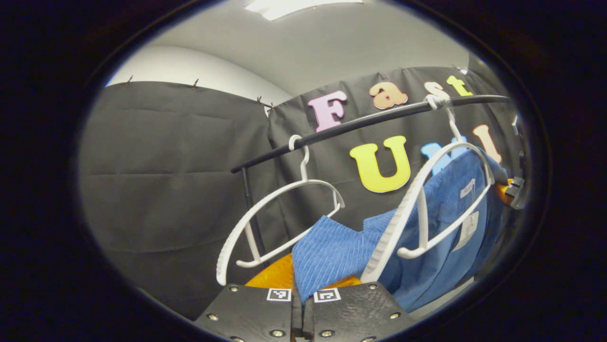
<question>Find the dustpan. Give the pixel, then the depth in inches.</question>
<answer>no dustpan in view</answer>
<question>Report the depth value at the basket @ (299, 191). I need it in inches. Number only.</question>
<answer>basket not found</answer>
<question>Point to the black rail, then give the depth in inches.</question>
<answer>(370, 121), 8.3 in</answer>
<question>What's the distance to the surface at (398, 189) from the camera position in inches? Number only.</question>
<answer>27.3</answer>
